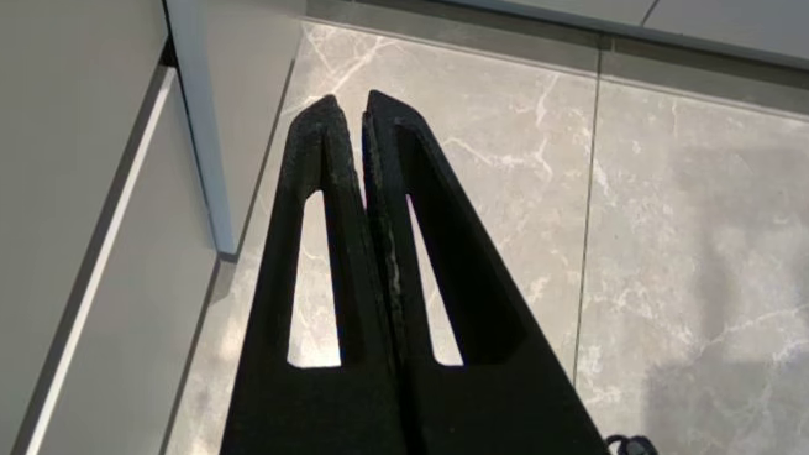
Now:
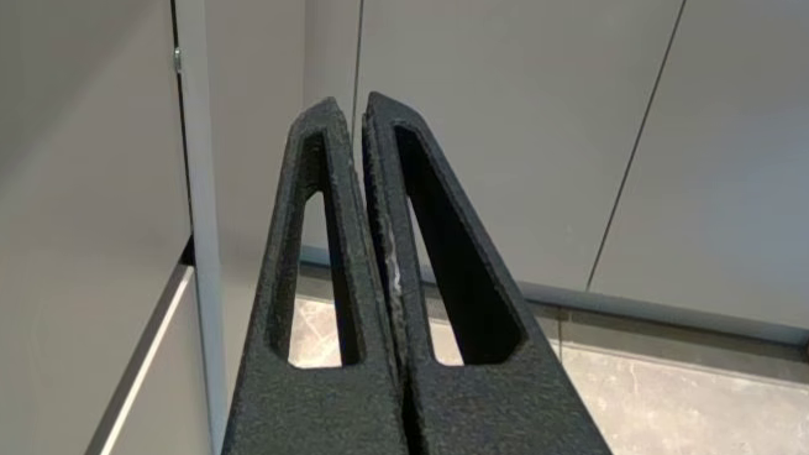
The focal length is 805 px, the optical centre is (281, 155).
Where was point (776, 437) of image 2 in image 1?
out of view
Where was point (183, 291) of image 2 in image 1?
[166, 97]
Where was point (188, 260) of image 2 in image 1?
[169, 62]
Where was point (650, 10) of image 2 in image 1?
out of view
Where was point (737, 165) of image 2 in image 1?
out of view
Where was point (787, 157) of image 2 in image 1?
out of view
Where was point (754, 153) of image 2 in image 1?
out of view
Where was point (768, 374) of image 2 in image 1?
out of view
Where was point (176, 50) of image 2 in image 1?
out of view
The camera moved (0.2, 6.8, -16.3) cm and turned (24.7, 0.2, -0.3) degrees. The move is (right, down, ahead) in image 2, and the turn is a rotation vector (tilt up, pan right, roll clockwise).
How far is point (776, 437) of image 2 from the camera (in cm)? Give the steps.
In image 1: out of view, so can't triangulate
Depth by eye ≈ 98.0 cm
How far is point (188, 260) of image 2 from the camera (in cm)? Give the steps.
In image 1: (169, 62)
Lens distortion: small
Without the rotation = (169, 62) rotated by (-24.7, -0.2, 0.3) degrees = (161, 418)
Disparity in y = 418 - 260 = 158 px
Pixels from centre = 418 - 155 = 263 px
Depth = (focal length × move down - pixels from centre × move ahead) / disparity = (805 × 6.8 - 263 × (-16.3)) / 158 = (5474 - (-4286.9)) / 158 = 9760.9 / 158 = 61.8 cm
